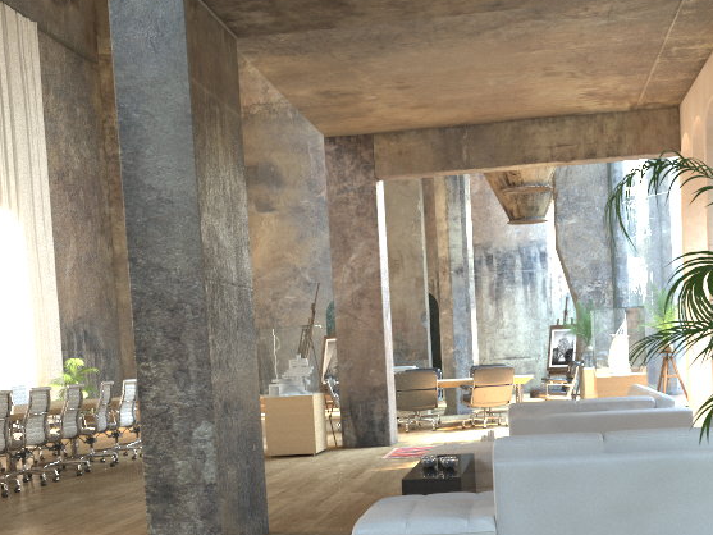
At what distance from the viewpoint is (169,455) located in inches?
252

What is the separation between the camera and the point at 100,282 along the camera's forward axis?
27.9 m

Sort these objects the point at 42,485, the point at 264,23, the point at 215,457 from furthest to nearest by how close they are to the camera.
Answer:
1. the point at 42,485
2. the point at 264,23
3. the point at 215,457

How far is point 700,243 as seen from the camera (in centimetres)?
1353

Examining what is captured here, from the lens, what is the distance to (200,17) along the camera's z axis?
684 centimetres

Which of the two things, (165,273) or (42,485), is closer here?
(165,273)

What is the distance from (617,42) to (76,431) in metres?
7.12

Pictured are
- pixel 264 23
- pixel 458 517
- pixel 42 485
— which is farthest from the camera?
pixel 42 485

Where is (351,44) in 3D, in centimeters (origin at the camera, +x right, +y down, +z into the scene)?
(-4, -191, 1019)

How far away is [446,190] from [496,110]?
22.4ft

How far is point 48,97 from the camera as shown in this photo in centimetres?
2598

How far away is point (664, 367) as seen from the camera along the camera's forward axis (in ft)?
46.2

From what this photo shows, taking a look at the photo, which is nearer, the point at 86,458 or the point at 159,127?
the point at 159,127

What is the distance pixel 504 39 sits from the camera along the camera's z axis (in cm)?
1031

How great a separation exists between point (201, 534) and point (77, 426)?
6859 millimetres

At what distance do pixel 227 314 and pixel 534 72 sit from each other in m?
5.81

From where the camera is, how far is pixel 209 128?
22.4ft

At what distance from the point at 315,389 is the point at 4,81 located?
1100 cm

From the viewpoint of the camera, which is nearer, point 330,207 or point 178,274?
point 178,274

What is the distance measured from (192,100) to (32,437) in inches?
247

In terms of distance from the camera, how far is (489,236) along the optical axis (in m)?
27.3

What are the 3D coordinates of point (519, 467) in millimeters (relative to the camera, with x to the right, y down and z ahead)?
(757, 927, 5152)

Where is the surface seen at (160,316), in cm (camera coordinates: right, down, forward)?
(-112, 29, 646)
